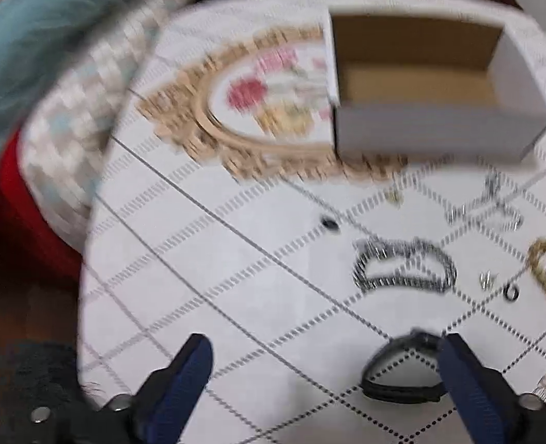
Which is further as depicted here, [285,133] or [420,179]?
[285,133]

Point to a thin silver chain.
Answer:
[485, 207]

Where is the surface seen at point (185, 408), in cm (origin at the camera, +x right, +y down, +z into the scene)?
(-3.1, 5.9, 8.8)

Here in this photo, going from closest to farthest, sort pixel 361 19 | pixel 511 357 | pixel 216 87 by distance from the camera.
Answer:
pixel 511 357 → pixel 361 19 → pixel 216 87

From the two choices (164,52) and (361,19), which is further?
(164,52)

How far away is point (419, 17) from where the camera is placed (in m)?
0.23

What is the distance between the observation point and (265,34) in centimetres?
34.1

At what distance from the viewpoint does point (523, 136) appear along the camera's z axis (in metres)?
0.19

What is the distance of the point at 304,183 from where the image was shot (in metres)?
0.26

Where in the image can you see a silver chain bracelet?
(403, 265)

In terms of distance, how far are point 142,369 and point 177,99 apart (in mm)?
275

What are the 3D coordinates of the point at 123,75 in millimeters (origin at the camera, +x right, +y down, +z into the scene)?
(-217, -207, 380)

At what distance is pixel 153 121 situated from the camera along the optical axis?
325 millimetres

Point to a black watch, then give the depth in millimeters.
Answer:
[399,370], 197 millimeters

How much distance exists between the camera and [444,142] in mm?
224

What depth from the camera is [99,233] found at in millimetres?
290

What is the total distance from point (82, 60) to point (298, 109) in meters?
0.35

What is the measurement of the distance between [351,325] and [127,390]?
0.669 feet

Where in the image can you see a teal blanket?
[36,51]

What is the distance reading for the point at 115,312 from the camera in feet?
0.85

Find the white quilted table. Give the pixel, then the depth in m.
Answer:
(228, 289), 0.244 m

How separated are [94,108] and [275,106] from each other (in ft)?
0.81

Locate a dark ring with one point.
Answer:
[511, 292]
